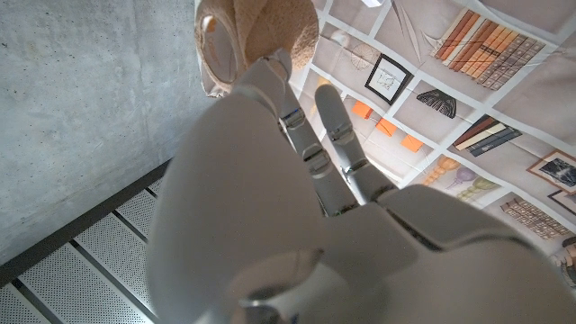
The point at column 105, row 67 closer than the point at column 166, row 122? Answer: Yes
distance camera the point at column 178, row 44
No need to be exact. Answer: 39 in
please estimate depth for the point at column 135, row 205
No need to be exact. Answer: 48 in
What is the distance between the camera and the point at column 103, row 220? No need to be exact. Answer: 44 in
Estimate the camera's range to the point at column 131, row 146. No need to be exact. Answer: 44 in
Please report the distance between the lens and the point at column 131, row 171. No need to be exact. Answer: 48 in
